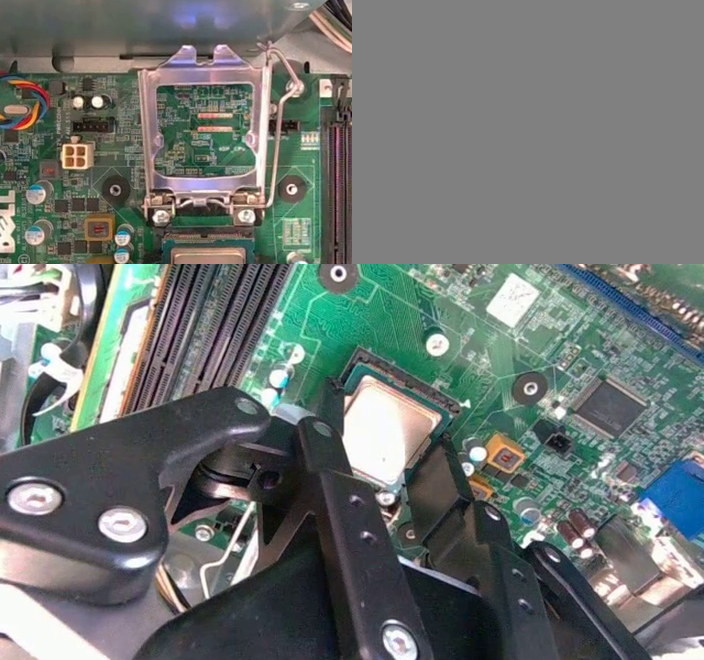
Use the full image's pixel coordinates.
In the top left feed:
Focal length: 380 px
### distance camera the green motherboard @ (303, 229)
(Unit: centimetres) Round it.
Its depth is about 16 cm.

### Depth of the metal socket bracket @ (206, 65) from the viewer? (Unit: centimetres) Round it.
It's 14 cm away.

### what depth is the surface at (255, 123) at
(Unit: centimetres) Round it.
Around 15 cm.

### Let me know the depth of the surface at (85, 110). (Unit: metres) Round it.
Its depth is about 0.16 m.

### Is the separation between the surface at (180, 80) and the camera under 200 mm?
yes

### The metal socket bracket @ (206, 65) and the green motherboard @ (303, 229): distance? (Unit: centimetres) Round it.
Looks like 8 cm.

